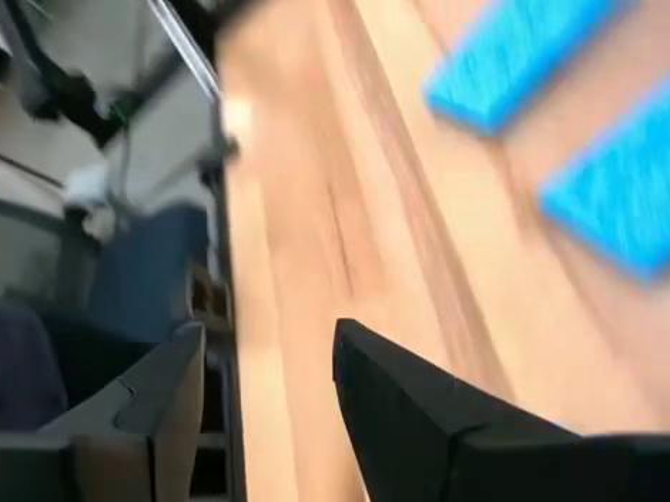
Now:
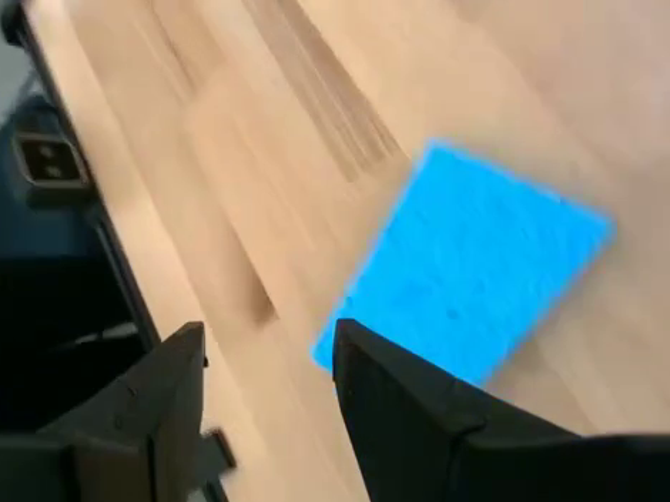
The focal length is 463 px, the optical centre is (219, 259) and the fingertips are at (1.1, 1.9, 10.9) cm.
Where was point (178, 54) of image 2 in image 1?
[346, 261]
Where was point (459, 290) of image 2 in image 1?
out of view
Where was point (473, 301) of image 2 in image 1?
out of view
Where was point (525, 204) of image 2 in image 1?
out of view
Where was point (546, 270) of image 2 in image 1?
out of view
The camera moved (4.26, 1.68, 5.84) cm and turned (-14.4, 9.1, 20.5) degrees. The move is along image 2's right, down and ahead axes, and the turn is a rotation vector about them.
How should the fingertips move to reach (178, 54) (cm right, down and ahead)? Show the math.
Same point in image 1: (346, 261)
Lens distortion: small
With the camera's turn undone = (346, 261) rotated by (14.4, -9.1, -20.5) degrees = (246, 113)
Disparity in x = 246 - 178 = 68 px
Pixels from centre = 246 - 219 = 27 px
Depth = (focal length × move right - pixels from centre × move ahead) / disparity = (463 × 4.26 - 27 × 5.84) / 68 = (1972.38 - 157.68) / 68 = 1814.7 / 68 = 26.7 cm
Right of the camera = (x - centre x) × depth / focal length = (178 - 219) × 26.7 / 463 = -2.4 cm
Down from the camera = (y - centre y) × depth / focal length = (54 - 259) × 26.7 / 463 = -11.8 cm
Offset = (right, down, depth) - fingertips = (-2.4, -11.8, 26.7) - (1.1, 1.9, 10.9) = (-3.5, -13.7, 15.8) cm
If I closed now, would that point be between the fingertips? no
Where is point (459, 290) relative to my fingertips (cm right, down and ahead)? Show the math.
Same point in image 1: out of view, so can't triangulate
Estimated depth ≈ 15.6 cm
Right of the camera = (x - centre x) × depth / focal length = (459 - 219) × 15.6 / 463 = 8.1 cm
Down from the camera = (y - centre y) × depth / focal length = (290 - 259) × 15.6 / 463 = 1.0 cm
Offset = (right, down, depth) - fingertips = (8.1, 1.0, 15.6) - (1.1, 1.9, 10.9) = (7.0, -0.9, 4.7) cm
If I closed now, would that point be between the fingertips? no
